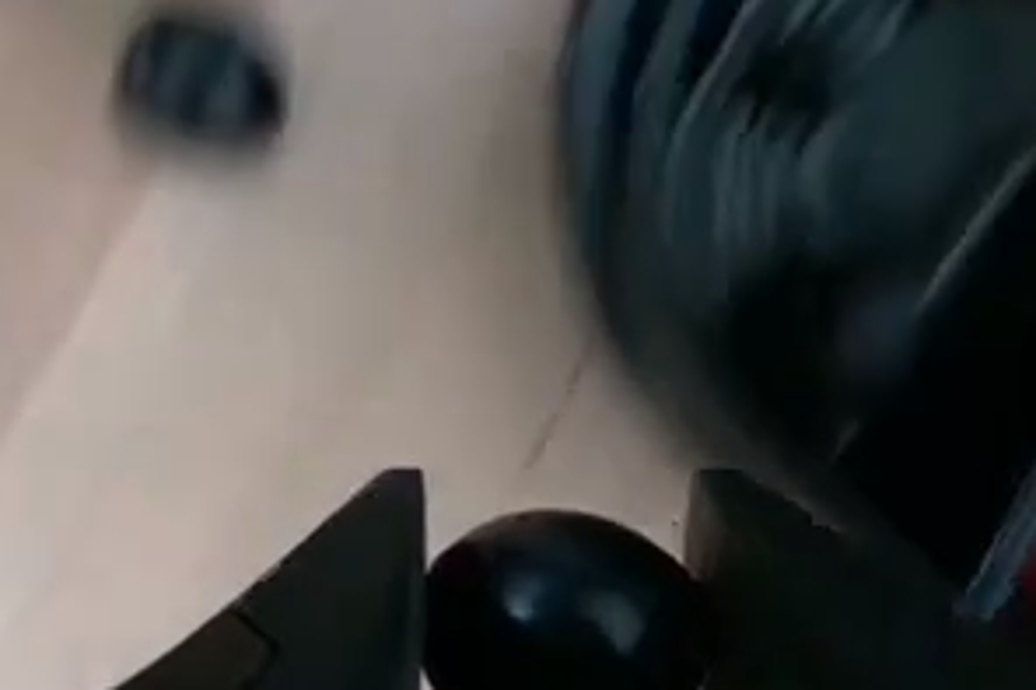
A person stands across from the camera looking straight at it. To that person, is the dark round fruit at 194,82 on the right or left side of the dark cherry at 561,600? Right
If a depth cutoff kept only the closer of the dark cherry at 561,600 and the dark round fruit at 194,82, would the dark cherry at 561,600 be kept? Yes
